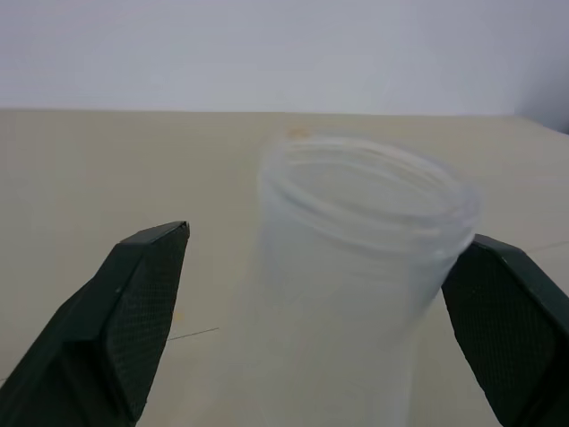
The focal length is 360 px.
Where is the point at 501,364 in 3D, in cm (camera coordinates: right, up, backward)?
(4.3, -3.0, -6.9)

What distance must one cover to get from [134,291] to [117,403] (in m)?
0.020

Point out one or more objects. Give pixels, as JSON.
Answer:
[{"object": "bottle", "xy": [357, 266]}]

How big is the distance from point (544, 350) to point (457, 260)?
0.028 meters

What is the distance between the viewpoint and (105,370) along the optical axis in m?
0.058

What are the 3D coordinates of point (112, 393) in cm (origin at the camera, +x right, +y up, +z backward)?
(-3.0, -3.1, -6.1)

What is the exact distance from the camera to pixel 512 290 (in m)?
0.067

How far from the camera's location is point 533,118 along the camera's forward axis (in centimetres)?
84.0

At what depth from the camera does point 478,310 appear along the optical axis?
7.6 centimetres

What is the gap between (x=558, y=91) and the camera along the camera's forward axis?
2.721 ft

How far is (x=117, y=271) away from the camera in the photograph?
2.57 inches

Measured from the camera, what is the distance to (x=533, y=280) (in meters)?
0.066

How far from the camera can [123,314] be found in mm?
61

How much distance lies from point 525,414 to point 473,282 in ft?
0.086
